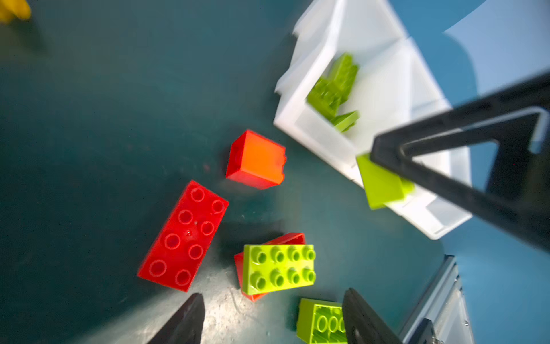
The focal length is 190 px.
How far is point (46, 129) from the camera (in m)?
0.113
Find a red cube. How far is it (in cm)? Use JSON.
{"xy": [256, 161], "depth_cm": 15.4}
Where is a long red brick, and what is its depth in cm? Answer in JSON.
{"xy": [184, 235], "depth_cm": 13.0}
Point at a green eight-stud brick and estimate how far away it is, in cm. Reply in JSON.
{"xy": [278, 269], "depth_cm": 14.9}
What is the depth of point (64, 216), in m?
0.112
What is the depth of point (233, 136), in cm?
17.9
